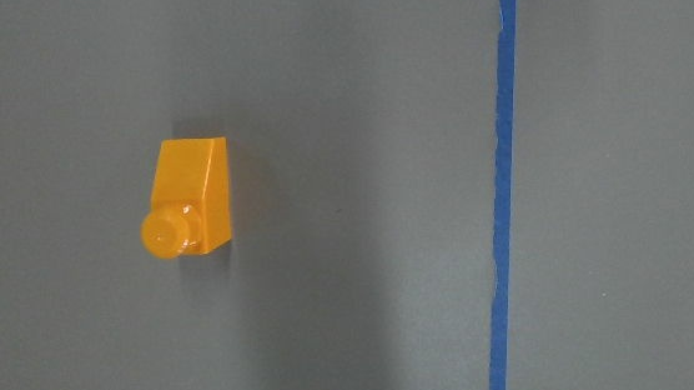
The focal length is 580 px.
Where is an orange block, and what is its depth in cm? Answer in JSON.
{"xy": [187, 223], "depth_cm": 30.3}
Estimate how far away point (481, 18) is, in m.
0.33
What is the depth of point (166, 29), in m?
0.34
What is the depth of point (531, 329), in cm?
34.6
